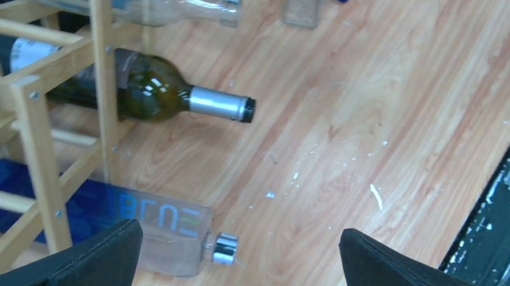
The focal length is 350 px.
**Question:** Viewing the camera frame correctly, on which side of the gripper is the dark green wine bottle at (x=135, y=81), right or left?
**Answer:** Left.

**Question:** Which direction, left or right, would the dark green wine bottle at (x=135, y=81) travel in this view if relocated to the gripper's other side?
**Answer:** Right.

